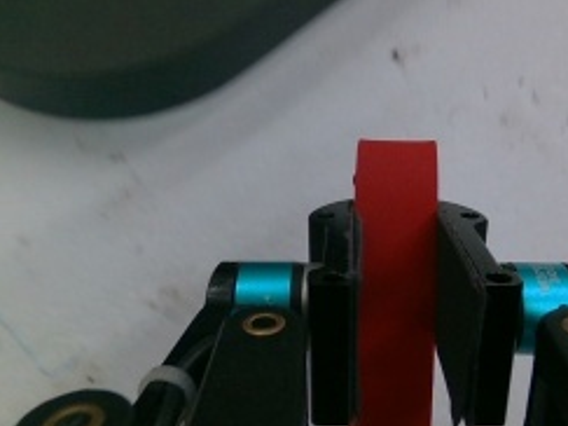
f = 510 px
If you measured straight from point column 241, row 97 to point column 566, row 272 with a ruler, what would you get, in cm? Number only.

14.1

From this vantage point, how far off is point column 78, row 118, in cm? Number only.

19.0

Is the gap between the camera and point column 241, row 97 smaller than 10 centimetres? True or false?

False

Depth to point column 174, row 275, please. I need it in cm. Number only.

17.2

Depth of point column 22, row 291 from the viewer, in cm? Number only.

17.2

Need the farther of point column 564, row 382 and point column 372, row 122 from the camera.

point column 372, row 122

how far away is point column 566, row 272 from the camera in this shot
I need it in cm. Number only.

7.4

